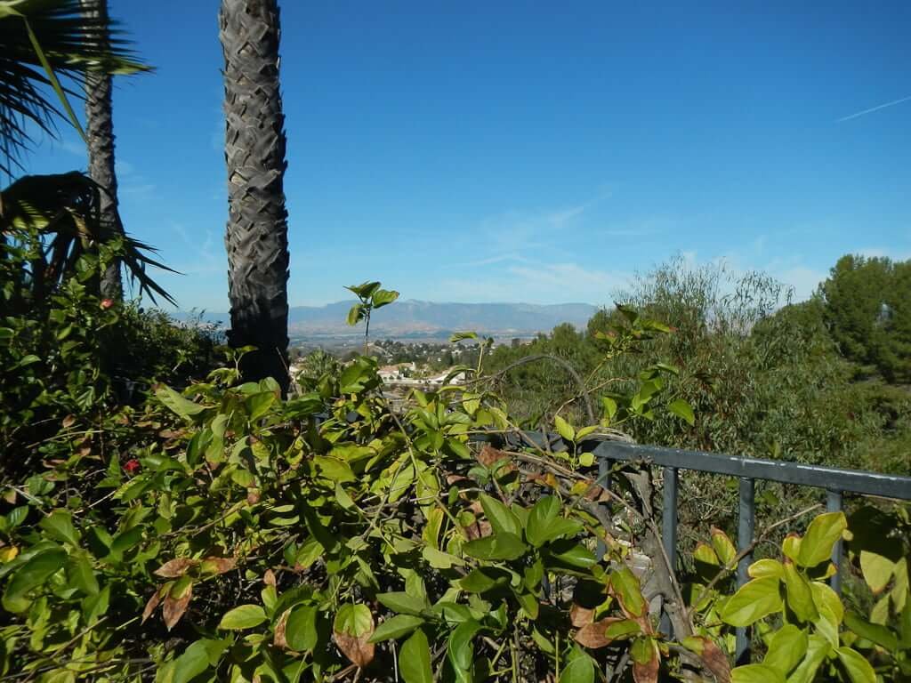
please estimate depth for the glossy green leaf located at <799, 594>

about 1031 mm

